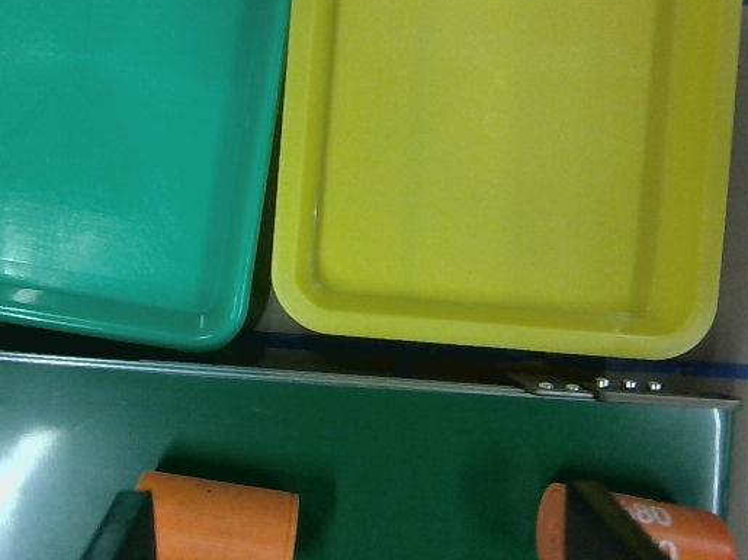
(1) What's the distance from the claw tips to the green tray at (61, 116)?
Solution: That's about 341mm.
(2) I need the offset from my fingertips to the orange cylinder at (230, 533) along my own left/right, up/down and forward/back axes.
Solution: The move is 48mm left, 92mm down and 155mm forward.
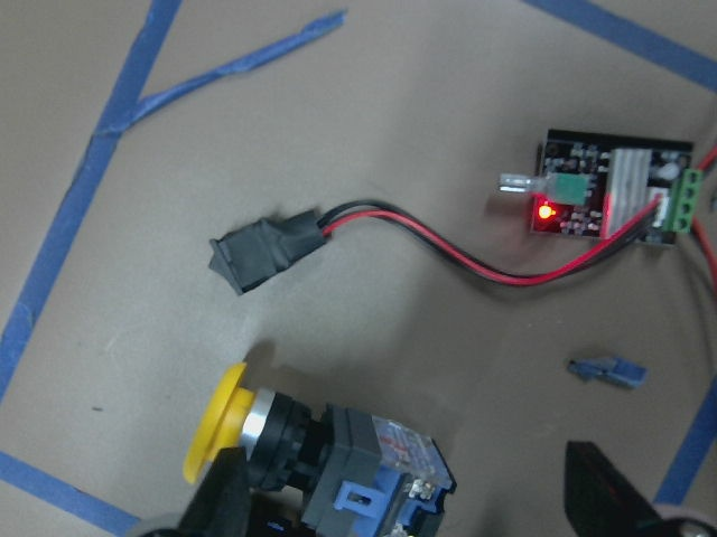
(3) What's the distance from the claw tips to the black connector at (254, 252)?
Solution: That's about 81mm.
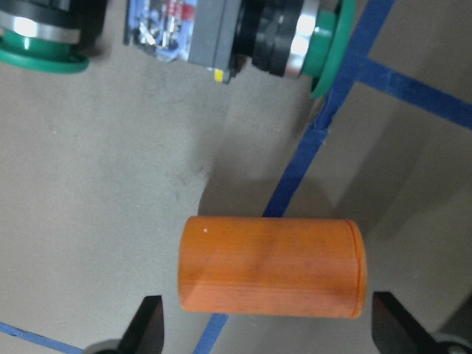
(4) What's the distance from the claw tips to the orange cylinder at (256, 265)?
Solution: That's about 24mm.
